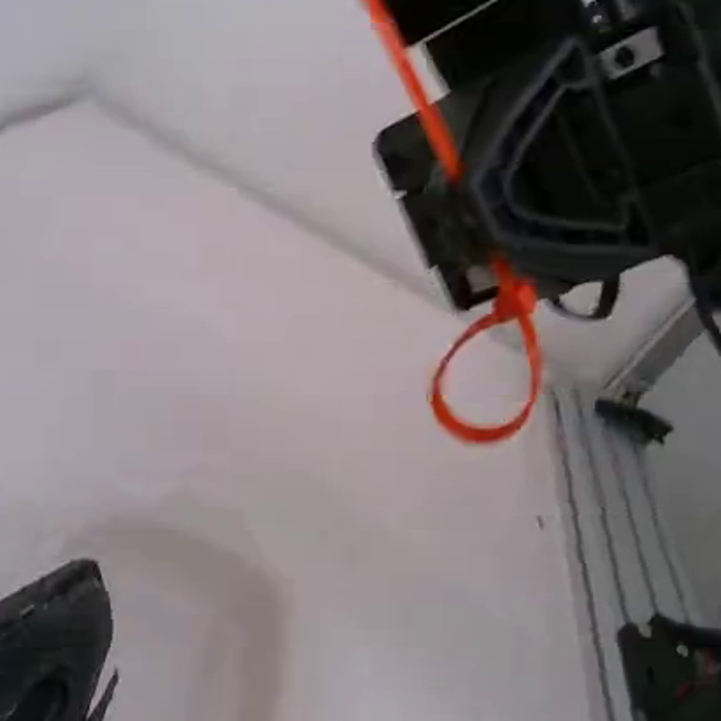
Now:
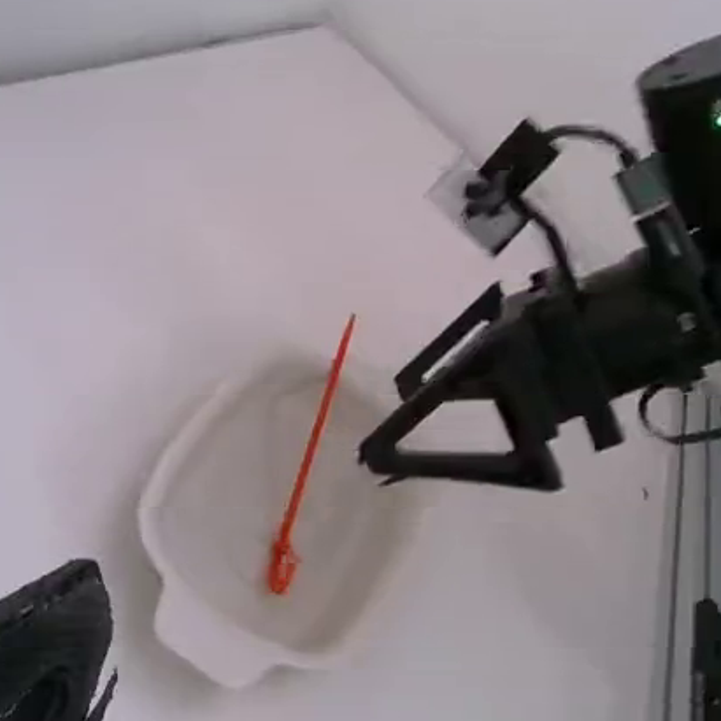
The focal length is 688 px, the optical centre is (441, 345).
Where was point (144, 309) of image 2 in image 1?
out of view
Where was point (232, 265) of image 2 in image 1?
[6, 416]
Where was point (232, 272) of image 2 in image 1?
[7, 425]
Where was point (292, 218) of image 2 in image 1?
[77, 335]
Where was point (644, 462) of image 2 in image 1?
[532, 487]
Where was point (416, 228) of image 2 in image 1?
[233, 305]
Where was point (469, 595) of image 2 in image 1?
out of view
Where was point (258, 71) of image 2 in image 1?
[5, 168]
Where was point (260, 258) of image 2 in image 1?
[43, 396]
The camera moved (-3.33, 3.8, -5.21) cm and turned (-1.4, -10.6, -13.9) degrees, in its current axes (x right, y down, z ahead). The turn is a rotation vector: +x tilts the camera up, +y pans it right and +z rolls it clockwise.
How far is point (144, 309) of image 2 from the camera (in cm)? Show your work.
In image 1: out of view, so can't triangulate
Estimated depth ≈ 45.1 cm
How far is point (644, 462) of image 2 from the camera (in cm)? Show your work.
In image 1: (532, 487)
Lens distortion: small
Corrected for the turn = (532, 487) rotated by (1.4, 10.6, 13.9) degrees = (627, 509)
Shift in y = 509 - 462 = 47 px
Pixels from centre = 509 - 345 = 164 px
Depth = (focal length · move down - pixels from centre · move ahead) / shift = (688 · 3.8 - 164 · (-5.21)) / 47 = (2614.4 - (-854.44)) / 47 = 3468.84 / 47 = 73.8 cm
